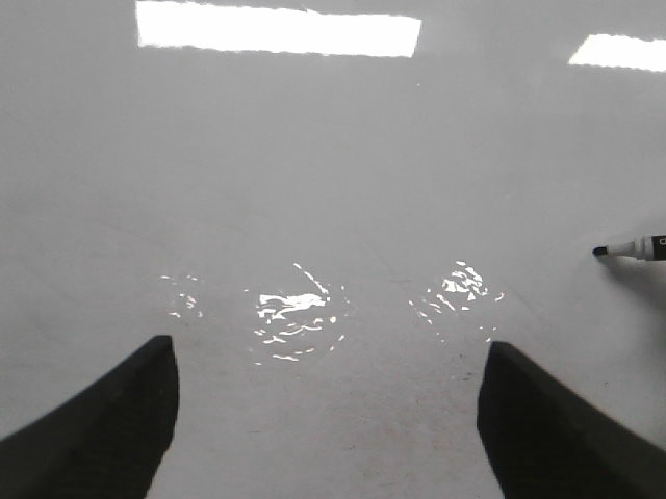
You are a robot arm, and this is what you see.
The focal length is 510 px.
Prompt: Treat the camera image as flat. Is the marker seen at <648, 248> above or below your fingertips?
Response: Above

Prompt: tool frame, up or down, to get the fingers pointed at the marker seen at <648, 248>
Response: Down

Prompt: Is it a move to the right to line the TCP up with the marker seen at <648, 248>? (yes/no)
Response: Yes

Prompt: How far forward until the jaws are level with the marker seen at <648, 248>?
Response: 174 mm

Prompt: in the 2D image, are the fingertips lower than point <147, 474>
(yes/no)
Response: No

